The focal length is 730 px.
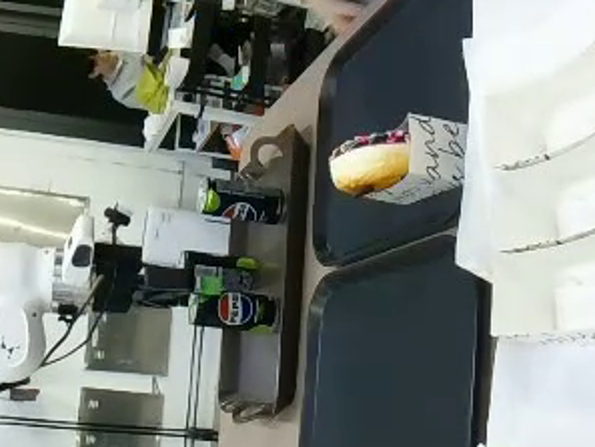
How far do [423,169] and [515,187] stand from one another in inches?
4.92

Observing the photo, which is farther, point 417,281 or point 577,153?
point 417,281

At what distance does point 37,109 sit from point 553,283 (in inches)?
155.03

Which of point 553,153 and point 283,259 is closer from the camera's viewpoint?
point 553,153

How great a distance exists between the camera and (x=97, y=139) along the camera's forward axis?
398.1 centimetres

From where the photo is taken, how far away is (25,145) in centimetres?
385.1

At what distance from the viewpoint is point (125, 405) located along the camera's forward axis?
3655 mm

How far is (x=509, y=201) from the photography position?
1.430 ft

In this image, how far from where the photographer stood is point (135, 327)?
147.11 inches

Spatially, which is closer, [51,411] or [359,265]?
[359,265]

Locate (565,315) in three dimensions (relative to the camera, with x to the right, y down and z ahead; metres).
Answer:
(0.146, 0.047, 0.374)

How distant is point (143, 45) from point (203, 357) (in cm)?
177.0

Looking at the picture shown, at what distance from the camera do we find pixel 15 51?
3918mm

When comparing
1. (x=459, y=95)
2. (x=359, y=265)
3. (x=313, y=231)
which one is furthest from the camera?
(x=313, y=231)

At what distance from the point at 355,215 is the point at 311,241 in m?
0.11

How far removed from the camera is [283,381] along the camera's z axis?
85.3 cm

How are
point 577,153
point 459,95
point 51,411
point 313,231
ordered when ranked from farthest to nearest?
point 51,411, point 313,231, point 459,95, point 577,153

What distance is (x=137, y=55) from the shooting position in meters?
2.94

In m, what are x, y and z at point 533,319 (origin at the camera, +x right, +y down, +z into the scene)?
(0.136, 0.052, 0.398)

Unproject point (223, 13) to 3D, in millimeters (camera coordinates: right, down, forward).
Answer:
(-284, -848, 2825)

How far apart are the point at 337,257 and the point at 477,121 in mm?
311

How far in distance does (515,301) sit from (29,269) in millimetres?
632

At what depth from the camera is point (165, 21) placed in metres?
2.86
